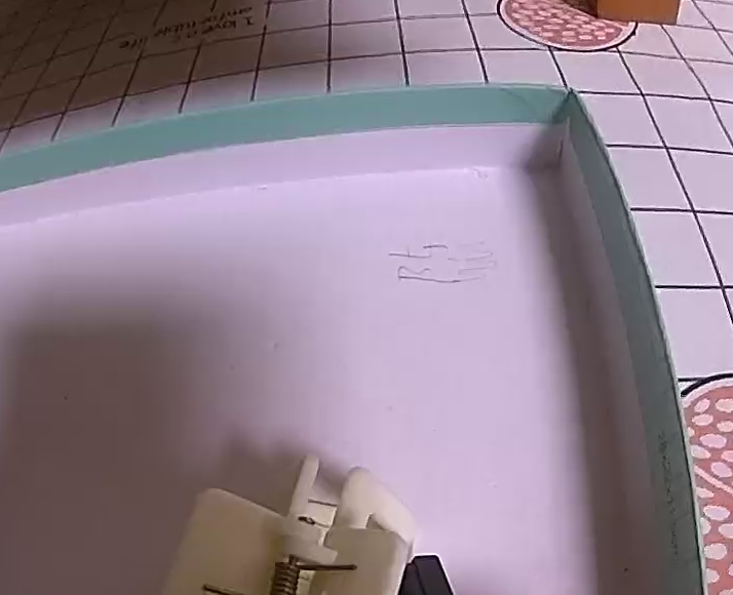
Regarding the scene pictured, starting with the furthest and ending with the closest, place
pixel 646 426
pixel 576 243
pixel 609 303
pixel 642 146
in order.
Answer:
pixel 642 146 > pixel 576 243 > pixel 609 303 > pixel 646 426

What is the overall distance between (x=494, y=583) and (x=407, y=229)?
98mm

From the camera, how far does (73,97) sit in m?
0.25

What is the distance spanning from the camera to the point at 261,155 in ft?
0.62

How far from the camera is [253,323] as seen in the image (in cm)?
16.5

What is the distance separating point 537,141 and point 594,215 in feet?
0.12

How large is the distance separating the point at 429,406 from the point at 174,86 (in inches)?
6.83

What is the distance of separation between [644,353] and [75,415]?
143 millimetres

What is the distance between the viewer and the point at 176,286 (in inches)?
6.91

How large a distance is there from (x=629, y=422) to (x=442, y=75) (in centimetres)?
14.5

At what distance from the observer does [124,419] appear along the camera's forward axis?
0.15m

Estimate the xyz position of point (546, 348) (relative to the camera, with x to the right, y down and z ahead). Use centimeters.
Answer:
(4.5, 1.2, 15.2)

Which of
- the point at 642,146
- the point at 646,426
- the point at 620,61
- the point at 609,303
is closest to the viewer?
the point at 646,426

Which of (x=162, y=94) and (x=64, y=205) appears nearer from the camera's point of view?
(x=64, y=205)

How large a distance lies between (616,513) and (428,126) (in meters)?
0.12

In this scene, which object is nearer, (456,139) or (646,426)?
(646,426)

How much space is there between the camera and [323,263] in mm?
174

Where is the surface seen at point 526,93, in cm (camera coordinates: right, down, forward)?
(4.5, -5.9, 17.0)

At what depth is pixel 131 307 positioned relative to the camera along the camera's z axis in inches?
6.84

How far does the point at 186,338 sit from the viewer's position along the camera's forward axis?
16.5 cm

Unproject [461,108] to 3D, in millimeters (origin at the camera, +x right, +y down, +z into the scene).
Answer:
(28, -55, 175)

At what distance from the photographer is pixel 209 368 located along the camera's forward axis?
159 millimetres
